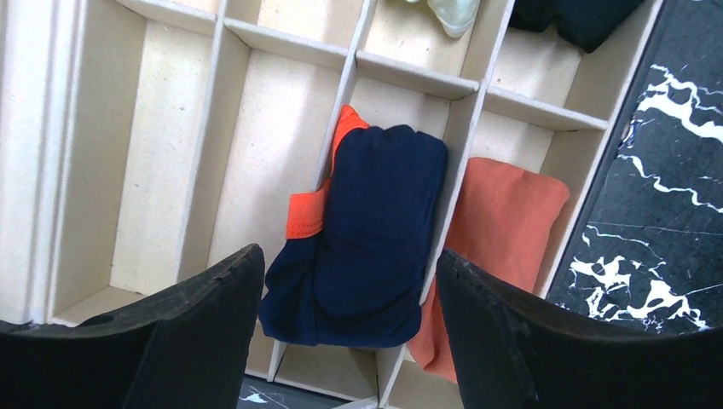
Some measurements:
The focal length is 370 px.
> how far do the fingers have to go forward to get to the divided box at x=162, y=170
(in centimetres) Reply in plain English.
Still 7 cm.
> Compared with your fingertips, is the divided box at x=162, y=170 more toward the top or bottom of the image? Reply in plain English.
The divided box at x=162, y=170 is nearer the top of the image than the fingertips.
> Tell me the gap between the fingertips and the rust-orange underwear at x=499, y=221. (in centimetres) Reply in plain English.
7 cm from the fingertips.
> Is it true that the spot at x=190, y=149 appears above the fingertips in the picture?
Yes.
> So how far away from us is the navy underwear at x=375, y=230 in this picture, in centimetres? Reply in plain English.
Maybe 16 cm.
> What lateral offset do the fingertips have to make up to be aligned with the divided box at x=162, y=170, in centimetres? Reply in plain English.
For the divided box at x=162, y=170: 11 cm left.
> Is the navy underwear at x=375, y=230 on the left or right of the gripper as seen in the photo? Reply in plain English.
Confirmed: right.
